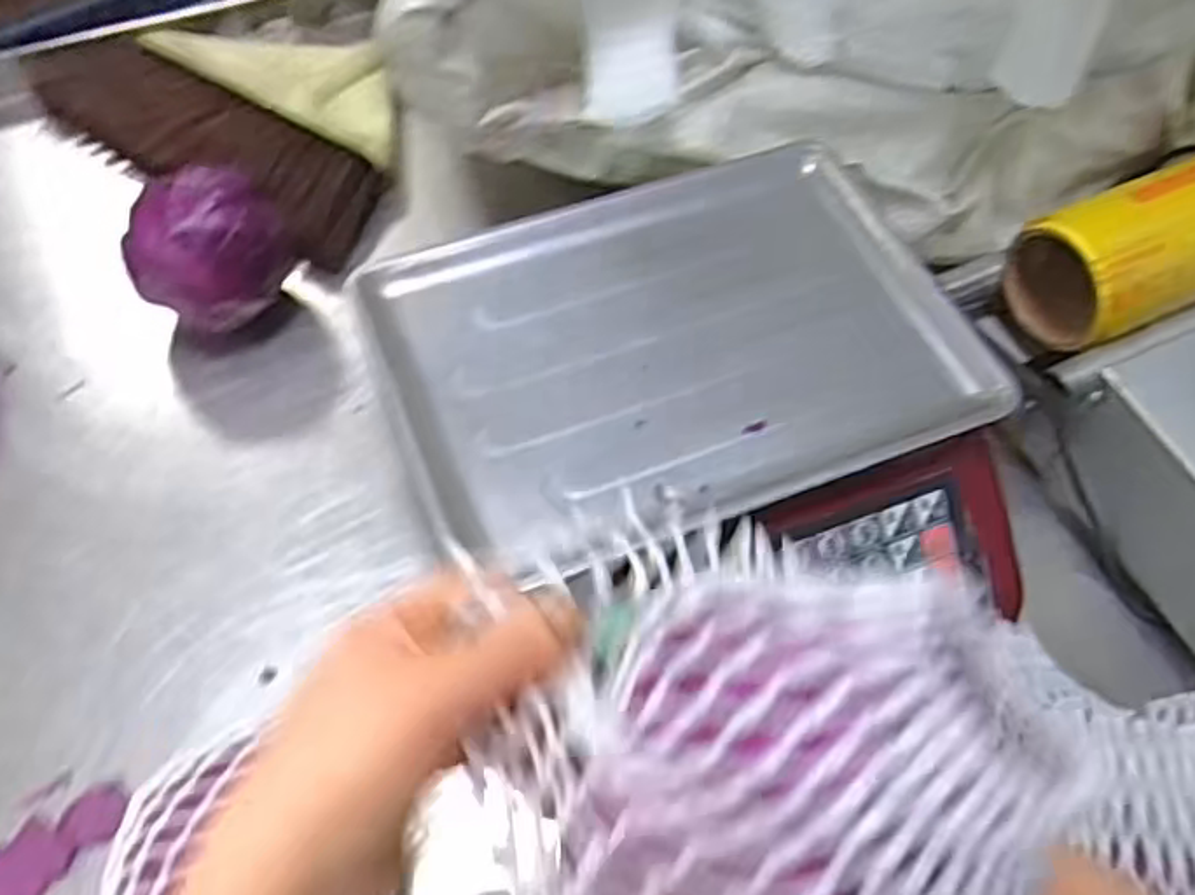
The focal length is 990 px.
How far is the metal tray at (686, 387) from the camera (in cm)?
58.8
